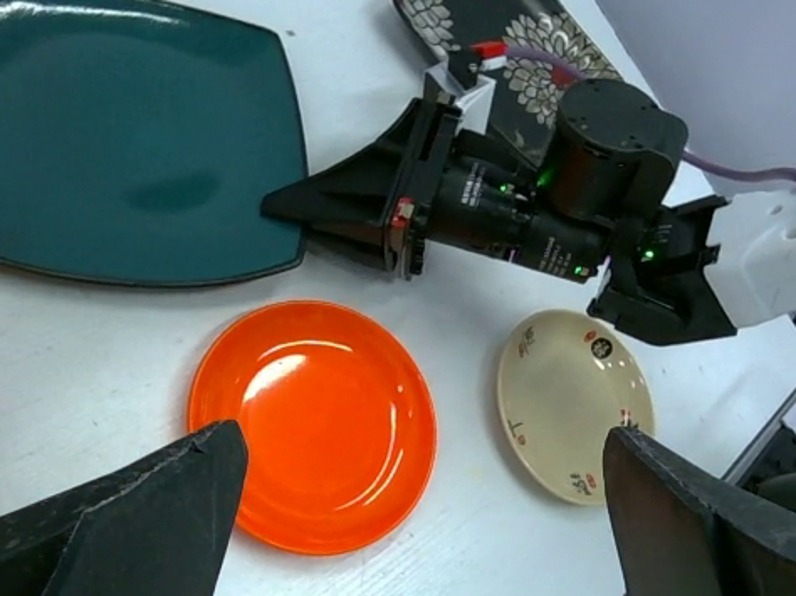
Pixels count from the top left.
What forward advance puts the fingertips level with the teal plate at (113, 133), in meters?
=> Roughly 0.262 meters
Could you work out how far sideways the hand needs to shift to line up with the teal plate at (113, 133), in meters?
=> 0.189 meters left
